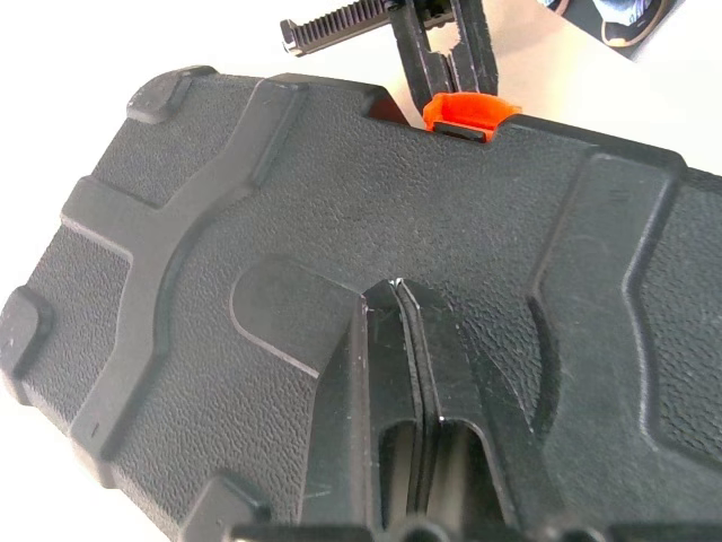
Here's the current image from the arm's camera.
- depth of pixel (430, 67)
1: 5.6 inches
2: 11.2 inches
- 1
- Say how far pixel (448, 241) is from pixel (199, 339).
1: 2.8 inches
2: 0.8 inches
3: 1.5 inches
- 1
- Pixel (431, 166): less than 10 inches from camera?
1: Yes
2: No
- 1
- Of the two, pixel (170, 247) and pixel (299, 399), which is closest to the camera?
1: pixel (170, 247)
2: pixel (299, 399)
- 2
